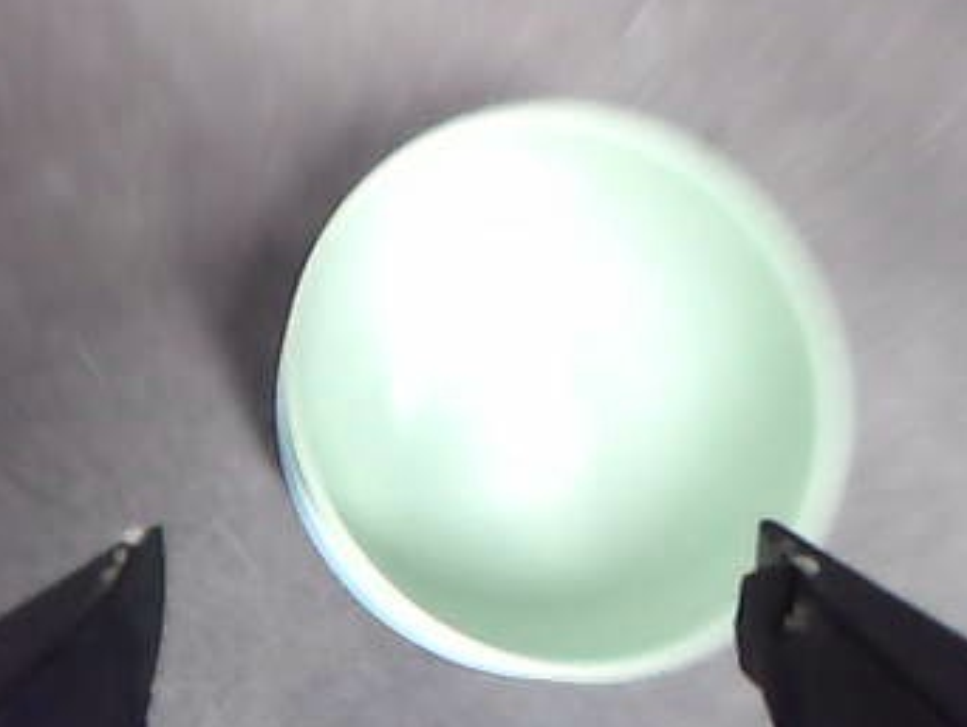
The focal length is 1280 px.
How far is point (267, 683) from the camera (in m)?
0.353
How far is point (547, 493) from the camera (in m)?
0.372
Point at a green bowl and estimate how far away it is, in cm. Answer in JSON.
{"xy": [566, 371], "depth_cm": 38.1}
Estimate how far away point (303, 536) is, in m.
0.366
